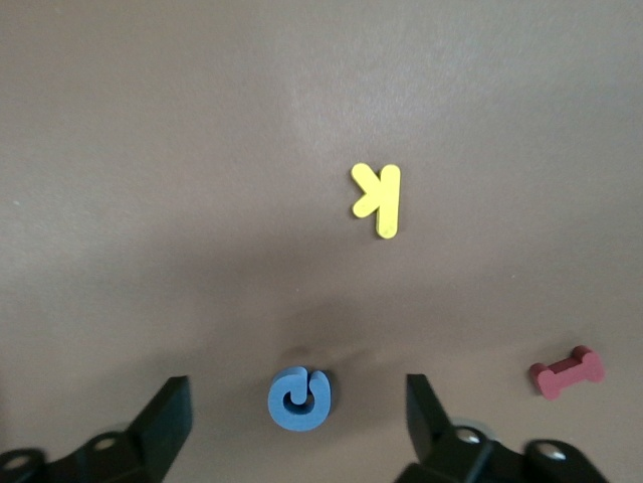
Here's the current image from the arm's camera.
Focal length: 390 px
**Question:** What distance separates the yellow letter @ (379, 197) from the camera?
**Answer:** Seen from the camera, the yellow letter @ (379, 197) lies at a depth of 17.7 centimeters.

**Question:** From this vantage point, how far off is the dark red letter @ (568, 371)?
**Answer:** The distance between the camera and the dark red letter @ (568, 371) comes out to 19.3 centimeters.

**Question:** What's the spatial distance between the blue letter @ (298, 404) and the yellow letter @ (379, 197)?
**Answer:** From the blue letter @ (298, 404) to the yellow letter @ (379, 197) it is 11.3 centimeters.

